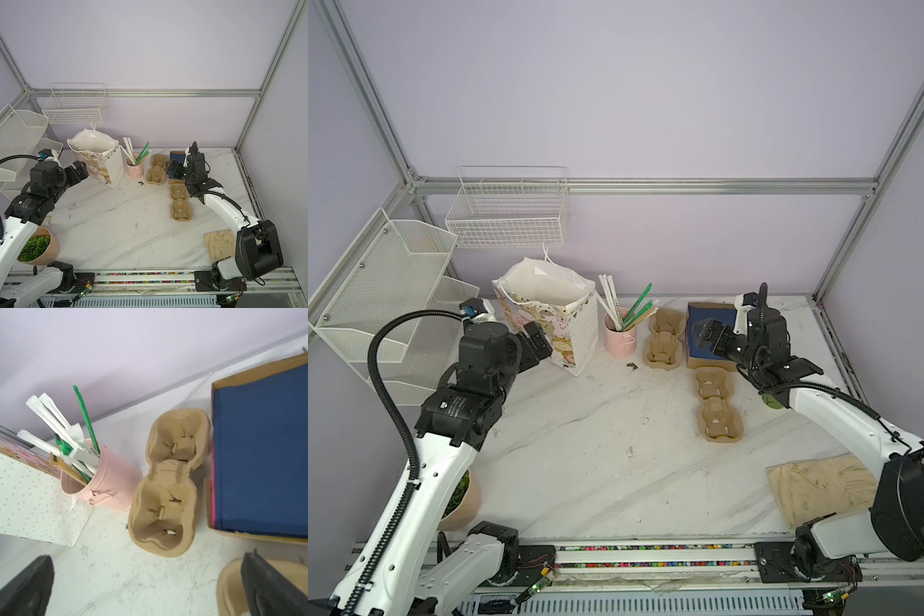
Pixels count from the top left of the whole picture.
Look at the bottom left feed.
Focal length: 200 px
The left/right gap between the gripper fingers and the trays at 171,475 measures 1.6 in to the right.
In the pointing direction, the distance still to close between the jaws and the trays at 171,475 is 7.3 in.
